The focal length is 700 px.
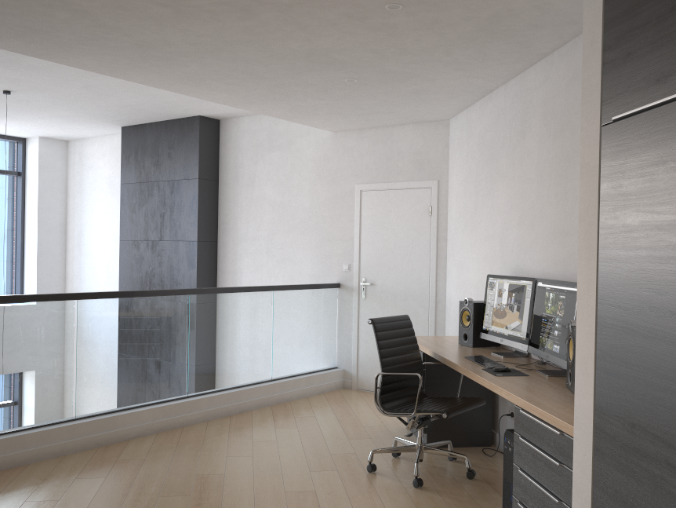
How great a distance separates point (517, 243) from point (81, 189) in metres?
7.39

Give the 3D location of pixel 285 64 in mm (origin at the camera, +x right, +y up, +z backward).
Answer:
(-362, 1298, -4807)

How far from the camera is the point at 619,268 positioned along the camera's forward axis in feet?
7.81

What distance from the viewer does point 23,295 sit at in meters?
4.63

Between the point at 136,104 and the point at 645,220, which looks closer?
the point at 645,220

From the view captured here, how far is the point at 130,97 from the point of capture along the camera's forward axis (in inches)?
291

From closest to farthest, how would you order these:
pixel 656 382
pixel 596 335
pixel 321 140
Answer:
pixel 656 382
pixel 596 335
pixel 321 140

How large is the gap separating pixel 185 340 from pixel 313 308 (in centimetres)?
164

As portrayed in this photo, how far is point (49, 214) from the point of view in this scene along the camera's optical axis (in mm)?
10267

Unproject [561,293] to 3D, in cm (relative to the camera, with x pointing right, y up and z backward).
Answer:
(125, -22, -384)

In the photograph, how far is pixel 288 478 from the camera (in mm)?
4347

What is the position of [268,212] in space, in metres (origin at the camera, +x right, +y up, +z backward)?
(-0.79, 0.47, -7.99)

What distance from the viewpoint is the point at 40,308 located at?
4750 mm

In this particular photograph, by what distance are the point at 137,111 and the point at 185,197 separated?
1.12 metres

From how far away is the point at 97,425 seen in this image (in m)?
5.00

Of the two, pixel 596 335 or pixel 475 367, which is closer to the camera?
pixel 596 335

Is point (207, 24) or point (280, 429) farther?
point (280, 429)

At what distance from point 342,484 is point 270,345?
96.7 inches

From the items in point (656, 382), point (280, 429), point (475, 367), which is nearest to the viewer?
point (656, 382)

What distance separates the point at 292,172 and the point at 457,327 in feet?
8.91

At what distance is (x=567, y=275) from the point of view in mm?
4075

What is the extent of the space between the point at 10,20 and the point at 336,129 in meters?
3.69

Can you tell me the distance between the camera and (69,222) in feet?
34.2
